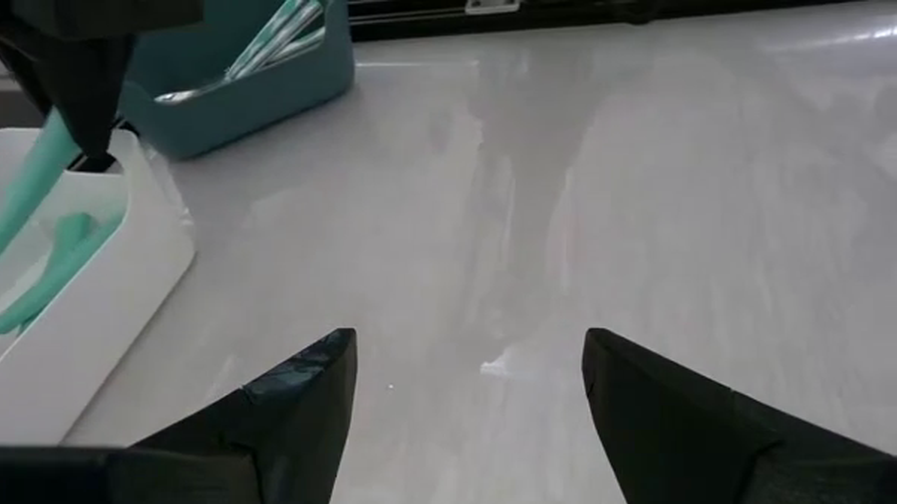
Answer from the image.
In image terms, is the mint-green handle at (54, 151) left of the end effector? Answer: Yes
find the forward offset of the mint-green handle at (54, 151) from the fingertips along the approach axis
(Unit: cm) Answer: 15.1 centimetres
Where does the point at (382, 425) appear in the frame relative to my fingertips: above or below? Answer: Below
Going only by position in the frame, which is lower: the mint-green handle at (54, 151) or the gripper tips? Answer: The gripper tips
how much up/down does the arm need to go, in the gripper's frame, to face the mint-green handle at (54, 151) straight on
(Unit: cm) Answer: 3.1 centimetres up
